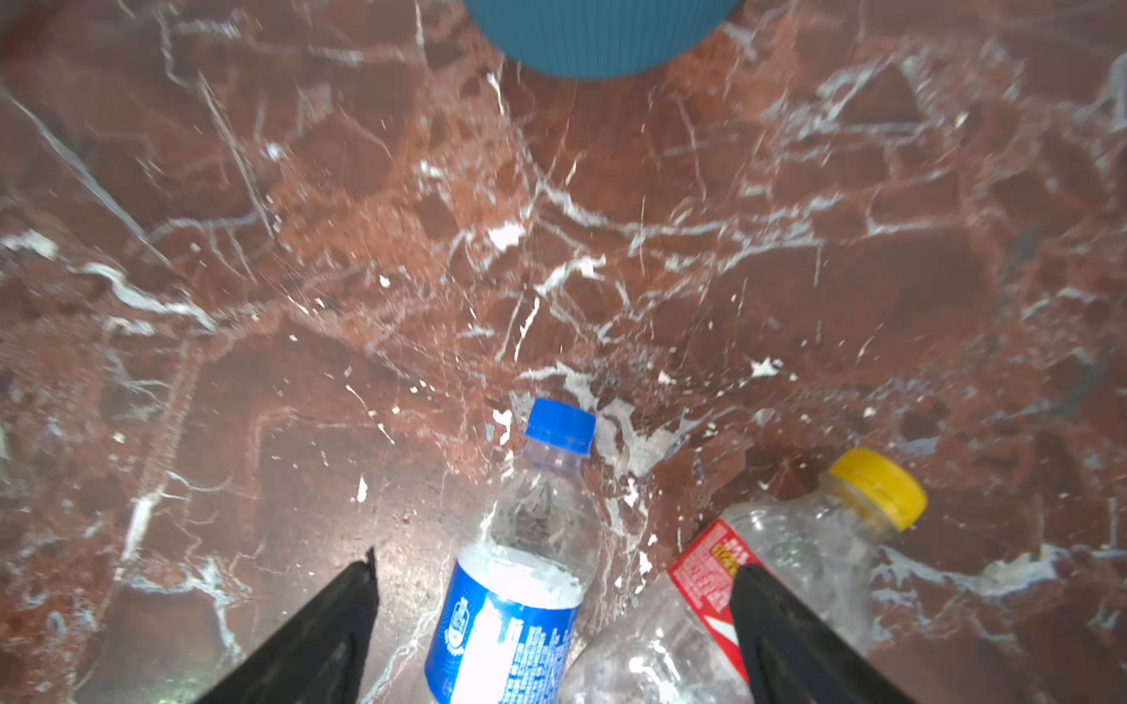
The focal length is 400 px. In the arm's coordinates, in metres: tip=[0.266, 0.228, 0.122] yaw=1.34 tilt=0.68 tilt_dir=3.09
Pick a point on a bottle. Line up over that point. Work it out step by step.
Bottle: at (522, 578)
Going straight down, the gripper lands at: (571, 518)
Error right in the picture ≈ -0.018 m
Error up in the picture ≈ -0.019 m
Picture right, in the arm's axes = (cos(yaw), sin(yaw)) = (cos(1.34), sin(1.34)) = (0.229, 0.973)
Picture up, in the arm's axes = (-sin(yaw), cos(yaw)) = (-0.973, 0.229)
Move = error right × picture right + error up × picture up = -0.018 × (0.229, 0.973) + (-0.019) × (-0.973, 0.229) = (0.014, -0.022) m
Goal = tip + move = (0.266, 0.228) + (0.014, -0.022) = (0.280, 0.206) m
Distance to move = √(0.014² + (-0.022)²) = 0.026 m
Already lined up (within 0.02 m)? 0.026 ≥ 0.02, so no
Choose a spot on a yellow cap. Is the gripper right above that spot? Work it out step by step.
Yellow cap: at (863, 467)
Going straight down, the gripper lands at: (571, 518)
Error right in the picture ≈ 0.116 m
Error up in the picture ≈ 0.020 m
Picture right, in the arm's axes = (cos(yaw), sin(yaw)) = (cos(1.34), sin(1.34)) = (0.229, 0.973)
Picture up, in the arm's axes = (-sin(yaw), cos(yaw)) = (-0.973, 0.229)
Move = error right × picture right + error up × picture up = 0.116 × (0.229, 0.973) + 0.020 × (-0.973, 0.229) = (0.007, 0.117) m
Goal = tip + move = (0.266, 0.228) + (0.007, 0.117) = (0.273, 0.345) m
Distance to move = √(0.007² + 0.117²) = 0.117 m
Lined up (within 0.02 m)? 0.117 ≥ 0.02, so no
